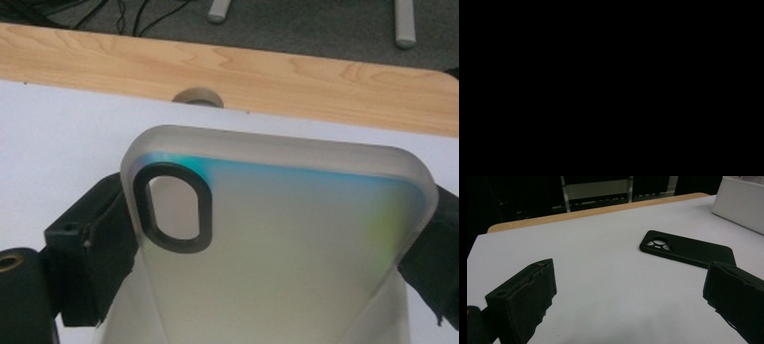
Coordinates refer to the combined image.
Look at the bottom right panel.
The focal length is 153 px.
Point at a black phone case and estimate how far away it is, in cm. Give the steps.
Pixel: (687, 250)
Edges: (642, 241), (735, 261)
Apparent size = √((735 - 642)² + (261 - 241)²) = 95 px
Physical size ≈ 16.3 cm
Depth = focal length × physical size / apparent size = 153 × 16.3 / 95 = 26.3 cm
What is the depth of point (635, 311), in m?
0.192
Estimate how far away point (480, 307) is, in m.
0.193
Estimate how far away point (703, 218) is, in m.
0.412
